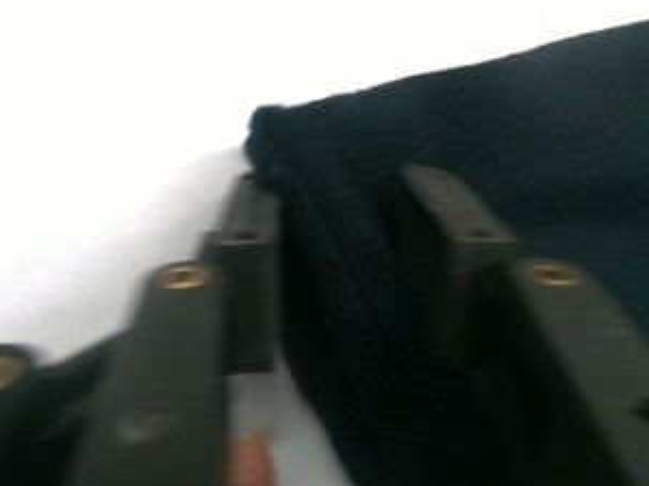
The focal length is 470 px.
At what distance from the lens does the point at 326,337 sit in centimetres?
9.8

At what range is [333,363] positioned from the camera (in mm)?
98

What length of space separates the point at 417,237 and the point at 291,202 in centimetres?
2.8

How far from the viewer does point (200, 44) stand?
136 millimetres

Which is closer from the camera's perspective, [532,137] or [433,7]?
[532,137]

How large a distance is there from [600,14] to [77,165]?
0.648 feet

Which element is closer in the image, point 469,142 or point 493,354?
point 493,354

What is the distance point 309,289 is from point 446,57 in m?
0.100

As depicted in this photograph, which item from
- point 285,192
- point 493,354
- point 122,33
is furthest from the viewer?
point 122,33

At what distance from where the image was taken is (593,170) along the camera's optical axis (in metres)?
0.126

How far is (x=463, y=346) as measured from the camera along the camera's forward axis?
0.275ft

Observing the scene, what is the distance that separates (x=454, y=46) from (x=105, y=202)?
0.121 meters

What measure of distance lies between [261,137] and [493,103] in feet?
0.221

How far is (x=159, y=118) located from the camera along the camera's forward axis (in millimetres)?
122

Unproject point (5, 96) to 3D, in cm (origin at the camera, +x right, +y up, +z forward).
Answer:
(-8.0, 3.7, 11.5)

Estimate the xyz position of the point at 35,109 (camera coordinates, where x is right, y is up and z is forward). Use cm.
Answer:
(-7.2, 3.3, 11.6)

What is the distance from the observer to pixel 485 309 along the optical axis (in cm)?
8.2

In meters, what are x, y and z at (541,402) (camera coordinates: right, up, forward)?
(0.028, -0.021, 0.062)

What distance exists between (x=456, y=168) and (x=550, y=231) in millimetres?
28

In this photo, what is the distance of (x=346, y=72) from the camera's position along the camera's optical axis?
0.143 m

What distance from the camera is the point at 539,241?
0.117 metres

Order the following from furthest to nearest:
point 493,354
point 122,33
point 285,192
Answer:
point 122,33 > point 285,192 > point 493,354
